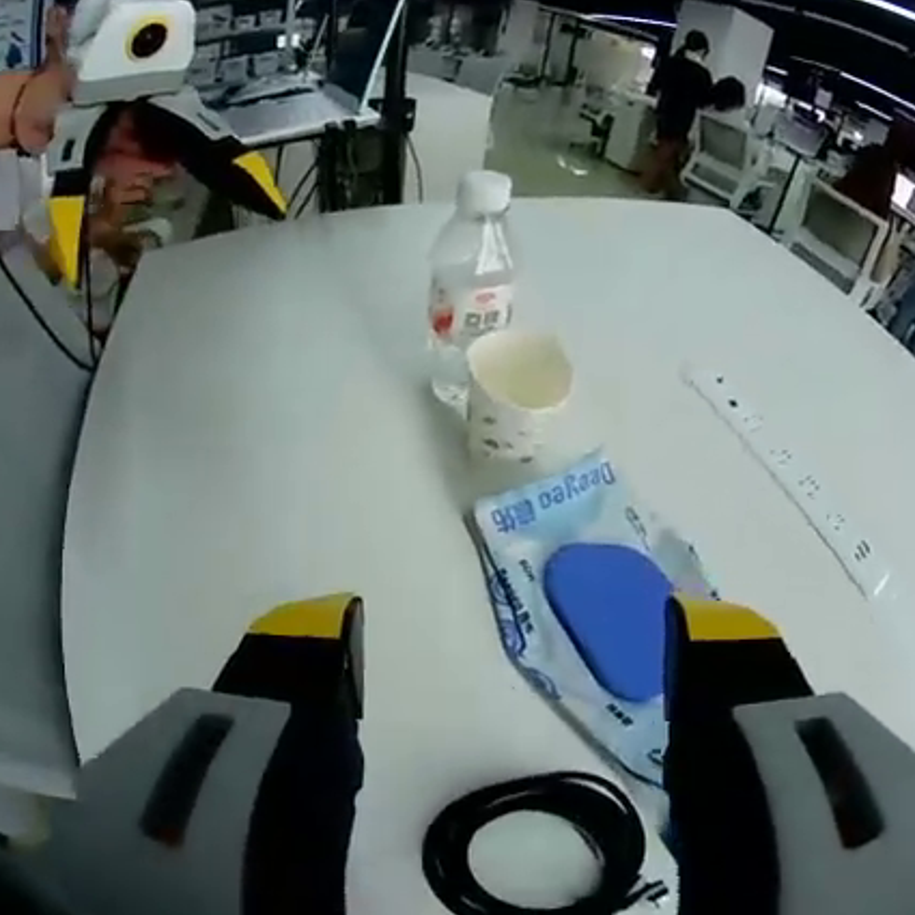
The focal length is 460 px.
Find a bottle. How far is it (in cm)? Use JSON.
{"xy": [472, 261], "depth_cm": 27.5}
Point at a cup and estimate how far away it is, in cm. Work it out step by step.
Pixel: (519, 369)
Endpoints: (519, 330), (519, 461)
Apparent size = 461 - 330 = 131 px
Real size ≈ 8.8 cm
Depth = focal length * real size / apparent size = 460 * 8.8 / 131 = 30.9 cm
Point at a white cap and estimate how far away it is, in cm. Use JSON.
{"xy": [487, 190], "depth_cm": 25.1}
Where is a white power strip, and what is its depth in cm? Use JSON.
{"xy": [847, 539], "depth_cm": 30.5}
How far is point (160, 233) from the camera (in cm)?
84.0
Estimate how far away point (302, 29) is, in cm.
319.5
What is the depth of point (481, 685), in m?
0.212
